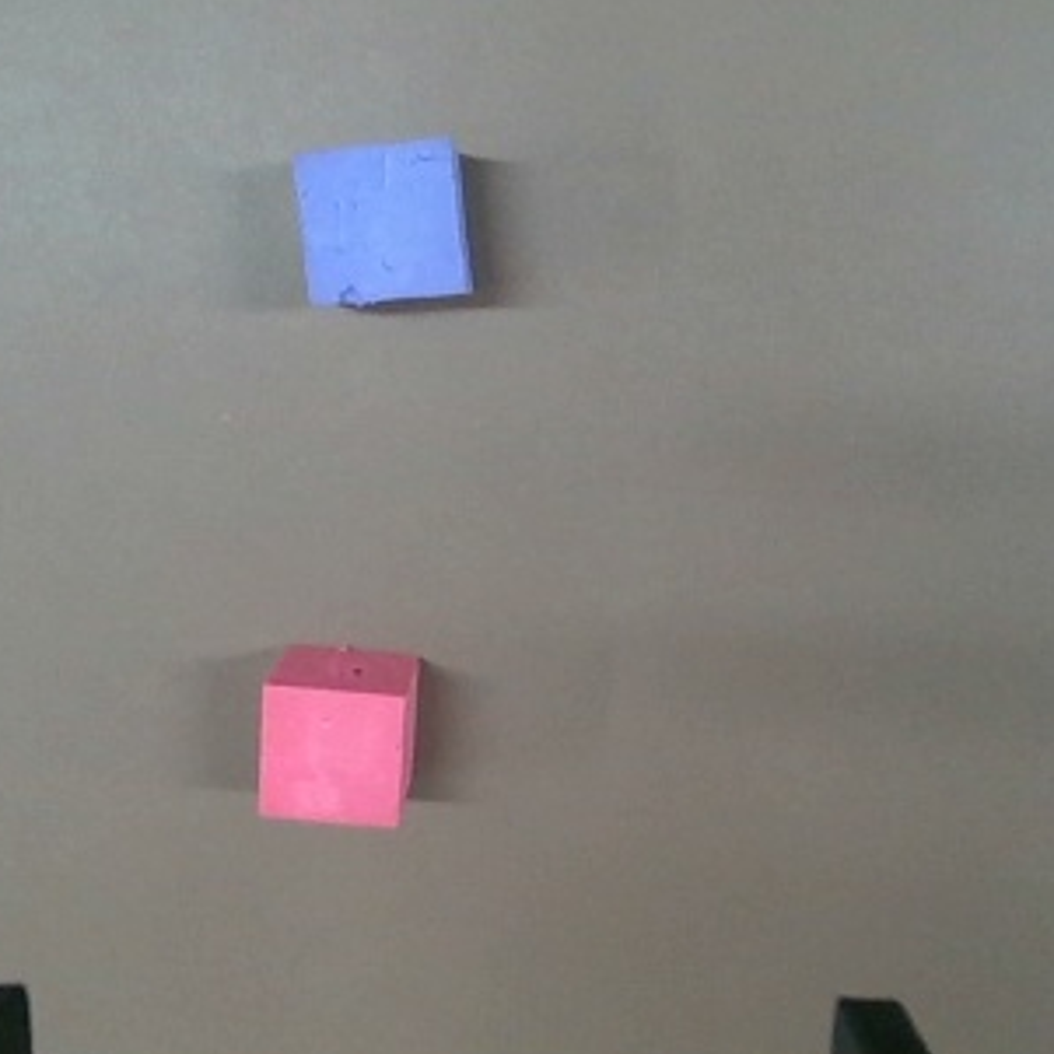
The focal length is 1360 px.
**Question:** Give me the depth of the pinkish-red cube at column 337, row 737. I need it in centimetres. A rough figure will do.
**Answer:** approximately 57 centimetres

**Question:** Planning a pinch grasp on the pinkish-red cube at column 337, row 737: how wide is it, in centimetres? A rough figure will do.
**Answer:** approximately 7 centimetres

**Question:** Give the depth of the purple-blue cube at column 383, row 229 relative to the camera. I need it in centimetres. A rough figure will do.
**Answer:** approximately 52 centimetres

